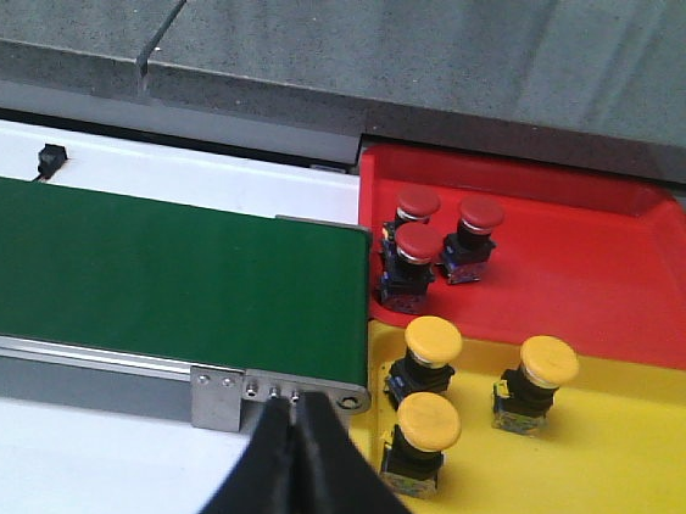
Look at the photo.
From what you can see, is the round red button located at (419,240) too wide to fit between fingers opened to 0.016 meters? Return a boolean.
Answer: True
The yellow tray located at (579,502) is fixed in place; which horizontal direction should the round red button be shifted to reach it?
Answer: Right
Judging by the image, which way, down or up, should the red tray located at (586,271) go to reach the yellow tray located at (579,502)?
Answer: Down
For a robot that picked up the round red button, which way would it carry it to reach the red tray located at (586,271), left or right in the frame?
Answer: Right
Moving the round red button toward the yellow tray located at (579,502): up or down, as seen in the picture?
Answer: Down
